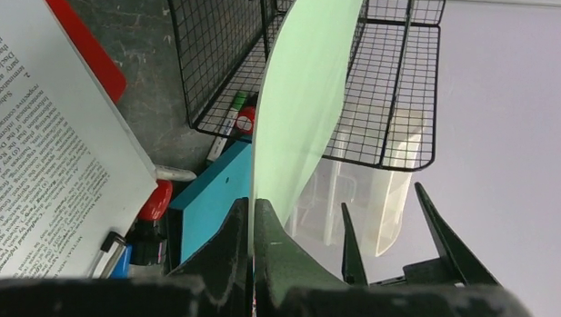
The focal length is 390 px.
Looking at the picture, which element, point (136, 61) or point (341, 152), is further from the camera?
point (341, 152)

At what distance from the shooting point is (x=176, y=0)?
1.188ft

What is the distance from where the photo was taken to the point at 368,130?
640 mm

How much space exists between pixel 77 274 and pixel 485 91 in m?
0.893

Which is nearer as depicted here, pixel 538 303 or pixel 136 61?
pixel 136 61

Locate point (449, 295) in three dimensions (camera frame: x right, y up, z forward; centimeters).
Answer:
(1.5, -1.2, 3.5)

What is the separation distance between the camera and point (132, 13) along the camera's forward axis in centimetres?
30.6

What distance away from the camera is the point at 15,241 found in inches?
7.96

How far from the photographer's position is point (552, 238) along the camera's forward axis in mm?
836

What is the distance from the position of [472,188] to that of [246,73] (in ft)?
1.948

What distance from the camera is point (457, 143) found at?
2.935 feet

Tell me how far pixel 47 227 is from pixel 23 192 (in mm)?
34

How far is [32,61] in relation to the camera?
0.176 m

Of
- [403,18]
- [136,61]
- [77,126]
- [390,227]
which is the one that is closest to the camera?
[77,126]

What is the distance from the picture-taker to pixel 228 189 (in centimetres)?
50.0

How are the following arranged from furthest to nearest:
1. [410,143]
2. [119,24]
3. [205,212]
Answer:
[410,143] > [205,212] > [119,24]

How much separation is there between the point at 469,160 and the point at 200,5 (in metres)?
0.712

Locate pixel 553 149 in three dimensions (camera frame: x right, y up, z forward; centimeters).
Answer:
(56.8, 1.9, 84.9)

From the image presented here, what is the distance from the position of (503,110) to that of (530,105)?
0.053 metres

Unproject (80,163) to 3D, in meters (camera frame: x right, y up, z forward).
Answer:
(-0.122, -0.003, 0.231)

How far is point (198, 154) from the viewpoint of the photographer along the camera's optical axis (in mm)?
469

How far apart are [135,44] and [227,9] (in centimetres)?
18.5

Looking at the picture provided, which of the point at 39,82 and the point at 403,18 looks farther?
the point at 403,18
